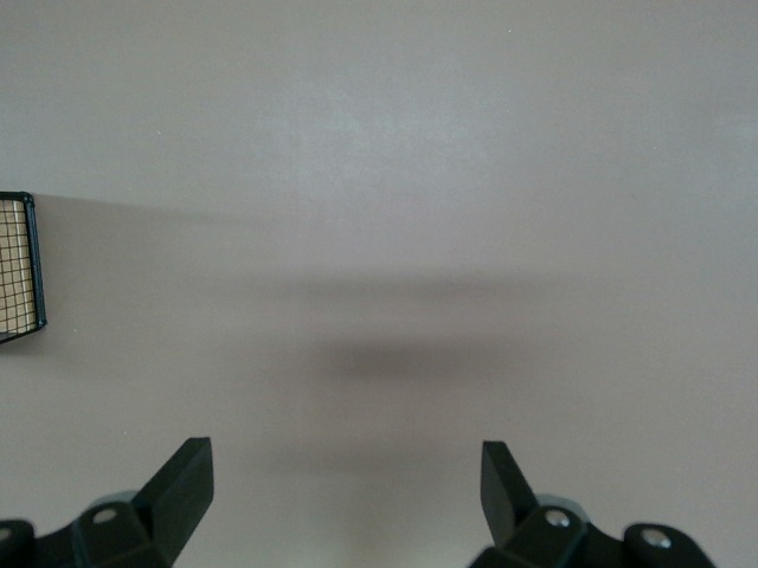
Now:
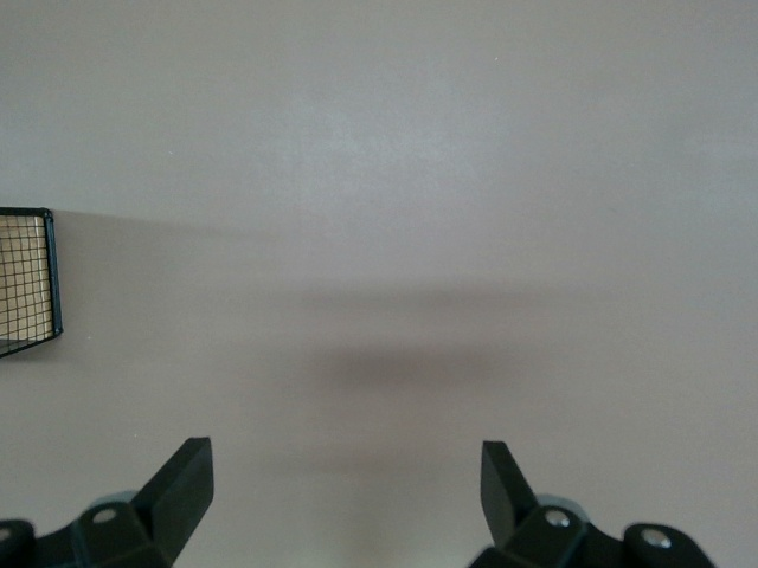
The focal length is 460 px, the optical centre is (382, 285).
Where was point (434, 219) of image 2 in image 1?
[441, 205]
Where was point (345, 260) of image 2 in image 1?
[346, 249]
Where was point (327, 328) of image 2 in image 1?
[327, 321]
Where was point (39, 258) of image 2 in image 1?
[19, 245]
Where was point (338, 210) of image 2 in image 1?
[338, 194]
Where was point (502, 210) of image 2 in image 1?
[514, 195]
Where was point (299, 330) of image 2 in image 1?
[297, 323]
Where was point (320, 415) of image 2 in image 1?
[319, 412]
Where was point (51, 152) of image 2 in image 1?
[30, 131]
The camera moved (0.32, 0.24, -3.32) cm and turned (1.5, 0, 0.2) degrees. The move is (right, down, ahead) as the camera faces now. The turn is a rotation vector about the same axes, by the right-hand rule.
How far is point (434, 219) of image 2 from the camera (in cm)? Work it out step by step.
Same point in image 1: (441, 205)
Lens distortion: small
With the camera's turn undone = (441, 205) rotated by (-1.5, 0, -0.2) degrees = (440, 217)
Parallax in x = 440 - 434 = 6 px, too small to triangulate
Estimated depth ≈ 54.3 cm
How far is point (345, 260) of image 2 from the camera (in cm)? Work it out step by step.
Same point in image 1: (346, 249)
Lens distortion: small
With the camera's turn undone = (346, 249) rotated by (-1.5, 0, -0.2) degrees = (346, 261)
Parallax in x = 346 - 345 = 1 px, too small to triangulate
Estimated depth ≈ 55.1 cm
